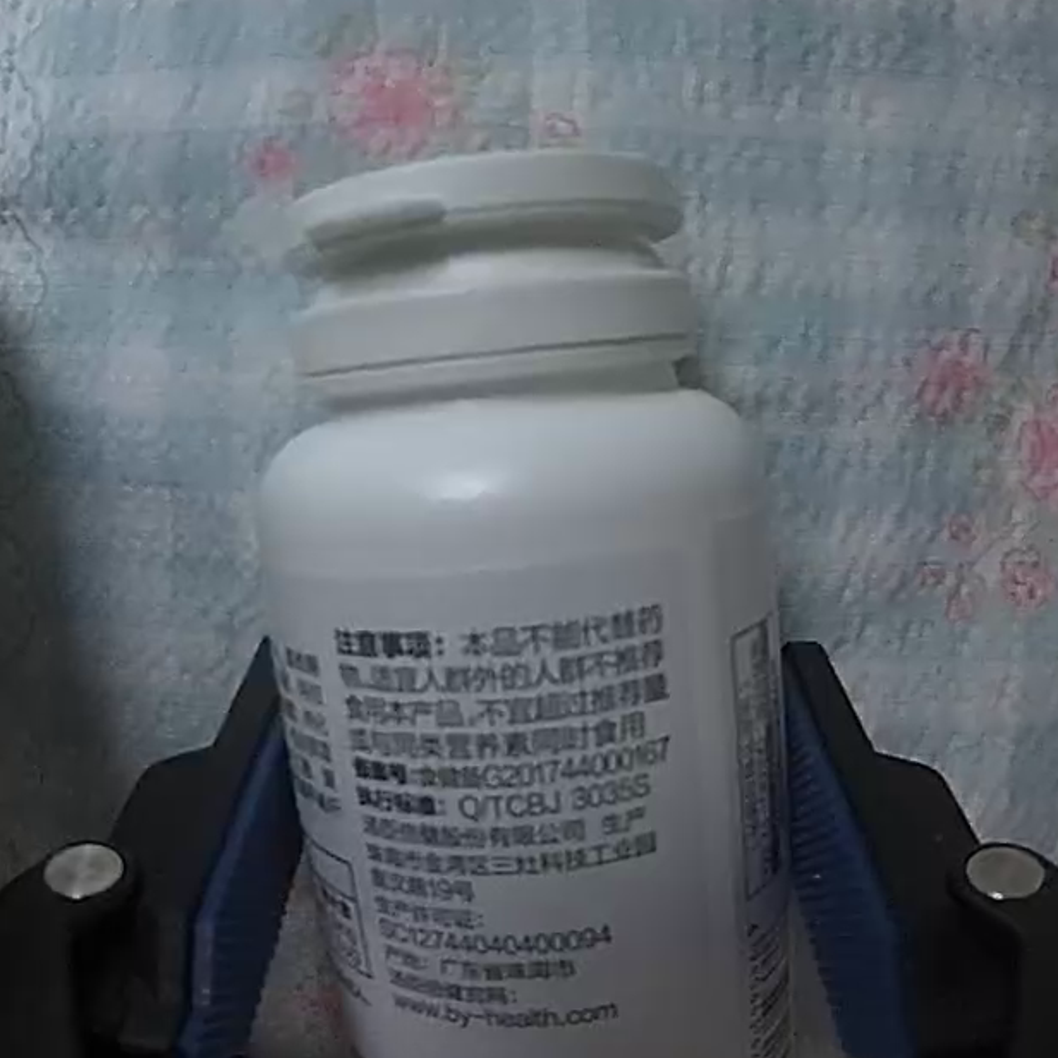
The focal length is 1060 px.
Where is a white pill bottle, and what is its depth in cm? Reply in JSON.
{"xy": [514, 741], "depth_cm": 9.3}
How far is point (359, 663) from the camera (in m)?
0.097
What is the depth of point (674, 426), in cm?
9.9
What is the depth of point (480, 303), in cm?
9.8
